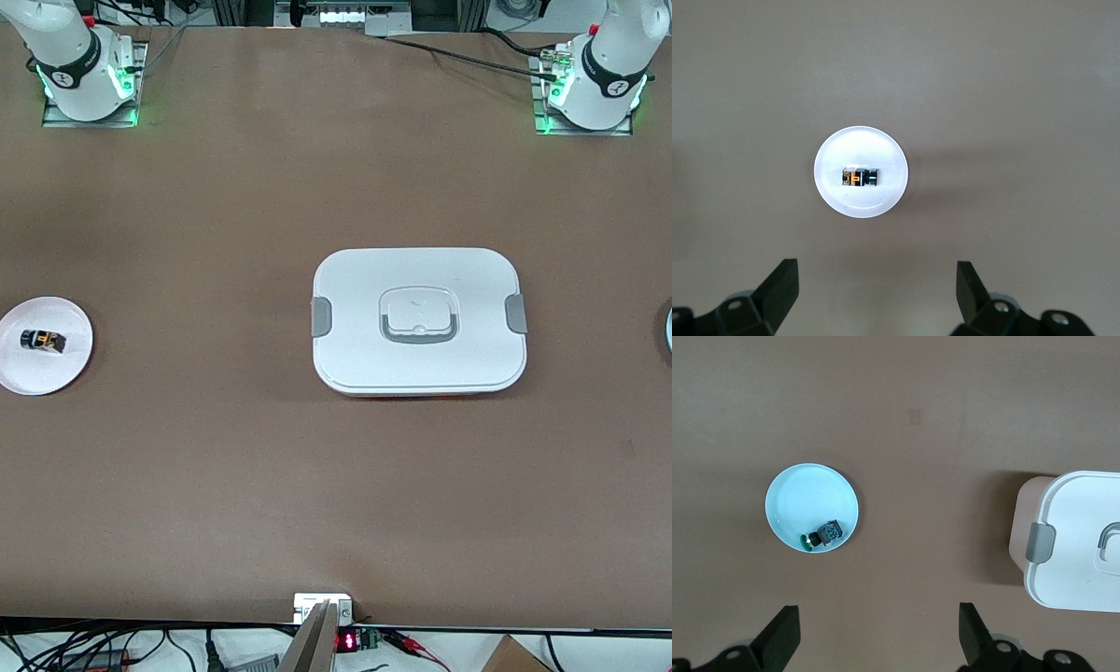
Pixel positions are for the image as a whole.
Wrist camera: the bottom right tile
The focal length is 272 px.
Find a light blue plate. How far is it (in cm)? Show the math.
Position in the image: (798, 493)
Edges: (765, 508), (858, 508)
Span in the image = 858 - 765 = 93 px
Actual span ≈ 18.6 cm
Distance from the camera = focal length · actual span / span in the image = 272 · 18.6 / 93 = 54.4 cm
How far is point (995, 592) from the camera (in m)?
0.62
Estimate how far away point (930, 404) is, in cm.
51.8
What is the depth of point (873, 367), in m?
0.50
